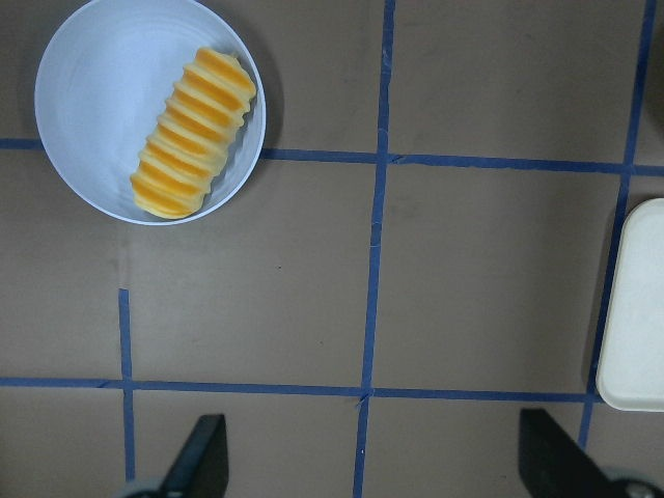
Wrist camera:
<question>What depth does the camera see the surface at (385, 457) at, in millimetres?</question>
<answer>519 millimetres.</answer>
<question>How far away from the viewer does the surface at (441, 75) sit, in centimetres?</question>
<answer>44.3 centimetres.</answer>
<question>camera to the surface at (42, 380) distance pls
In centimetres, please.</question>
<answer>49.2 centimetres.</answer>
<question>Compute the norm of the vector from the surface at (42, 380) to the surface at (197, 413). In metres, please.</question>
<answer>0.161 metres.</answer>
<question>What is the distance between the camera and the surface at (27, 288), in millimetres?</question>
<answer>473 millimetres.</answer>
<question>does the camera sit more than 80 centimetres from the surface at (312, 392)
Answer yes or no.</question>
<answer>No.</answer>
